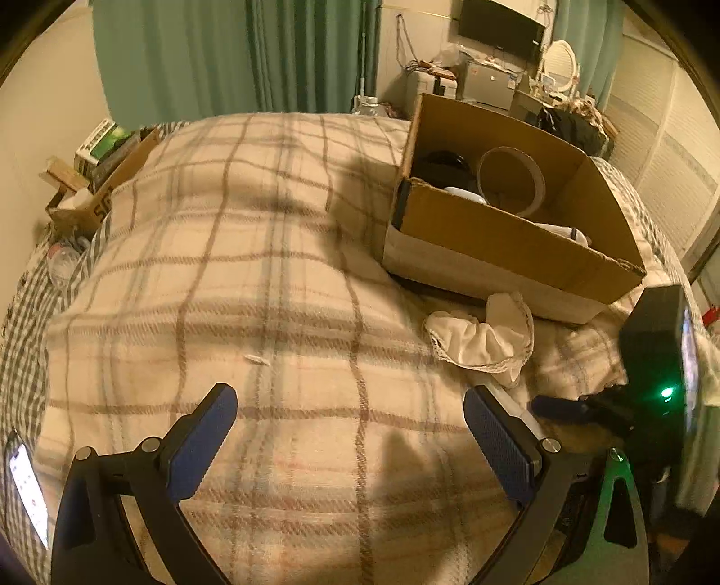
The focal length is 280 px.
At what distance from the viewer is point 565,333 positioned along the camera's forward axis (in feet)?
0.682

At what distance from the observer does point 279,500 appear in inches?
3.36

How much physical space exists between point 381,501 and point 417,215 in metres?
0.153

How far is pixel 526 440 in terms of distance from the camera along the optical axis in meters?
0.065

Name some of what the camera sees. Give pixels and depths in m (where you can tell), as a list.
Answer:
- lit phone [26,490]
- tape roll [511,180]: 0.278 m
- box [495,243]: 0.155 m
- cloth [482,338]: 0.172 m

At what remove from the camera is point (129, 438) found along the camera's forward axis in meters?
0.101

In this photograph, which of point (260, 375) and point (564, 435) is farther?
point (564, 435)

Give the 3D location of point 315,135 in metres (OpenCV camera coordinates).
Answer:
(-0.040, -0.199, 0.274)

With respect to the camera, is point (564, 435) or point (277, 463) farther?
point (564, 435)

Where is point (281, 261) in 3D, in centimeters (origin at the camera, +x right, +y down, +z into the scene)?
(-4.2, -2.8, 16.3)

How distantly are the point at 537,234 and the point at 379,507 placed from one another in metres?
0.170

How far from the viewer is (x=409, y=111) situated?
1.492 meters

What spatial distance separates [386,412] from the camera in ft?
0.436

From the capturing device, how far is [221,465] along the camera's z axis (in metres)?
0.092

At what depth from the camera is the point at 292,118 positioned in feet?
0.954

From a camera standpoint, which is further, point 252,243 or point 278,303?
point 252,243

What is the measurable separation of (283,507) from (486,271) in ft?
0.606

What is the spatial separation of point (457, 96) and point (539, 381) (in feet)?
6.465
